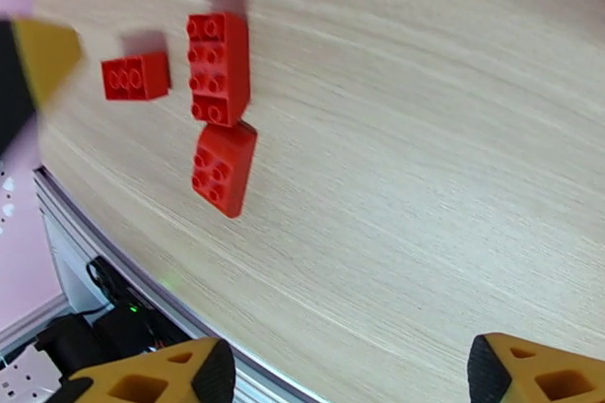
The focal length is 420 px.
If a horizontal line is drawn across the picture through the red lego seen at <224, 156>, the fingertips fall below it.
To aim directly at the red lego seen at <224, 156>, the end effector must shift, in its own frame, down.
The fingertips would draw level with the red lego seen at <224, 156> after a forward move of 0.152m.
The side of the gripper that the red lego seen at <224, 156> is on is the left.
